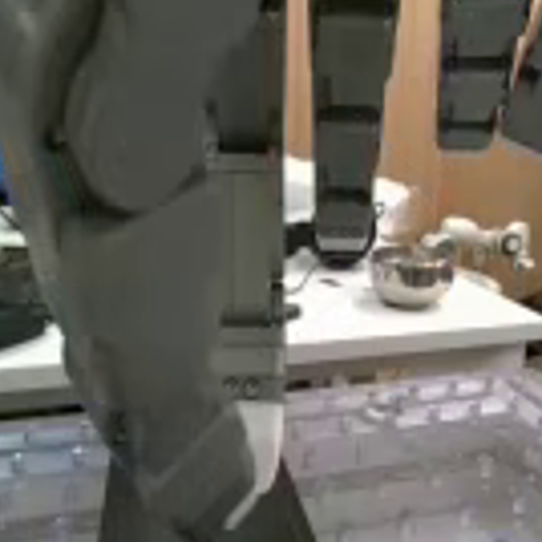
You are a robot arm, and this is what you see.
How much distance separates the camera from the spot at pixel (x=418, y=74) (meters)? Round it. Roughly 2.61 m from the viewpoint.
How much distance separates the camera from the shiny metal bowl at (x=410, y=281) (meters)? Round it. Roughly 0.71 m from the viewpoint.
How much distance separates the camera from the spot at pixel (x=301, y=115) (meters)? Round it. Roughly 2.49 m from the viewpoint.
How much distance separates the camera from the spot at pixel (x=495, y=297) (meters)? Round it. Roughly 0.77 m from the viewpoint.
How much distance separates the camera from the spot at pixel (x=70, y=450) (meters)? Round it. Roughly 0.26 m from the viewpoint.
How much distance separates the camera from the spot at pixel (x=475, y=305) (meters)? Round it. Roughly 0.73 m from the viewpoint.
